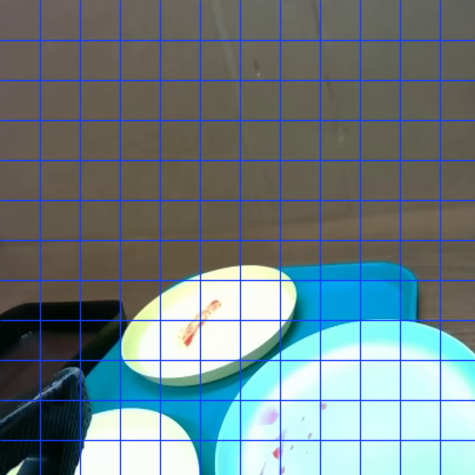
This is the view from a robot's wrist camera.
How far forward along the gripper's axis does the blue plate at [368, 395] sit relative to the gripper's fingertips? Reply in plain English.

The forward distance from the fingertips along the tool axis to the blue plate at [368, 395] is 16.6 cm.

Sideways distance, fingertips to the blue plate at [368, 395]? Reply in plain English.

The left/right gap between the gripper fingers and the blue plate at [368, 395] measures 5.6 cm to the right.

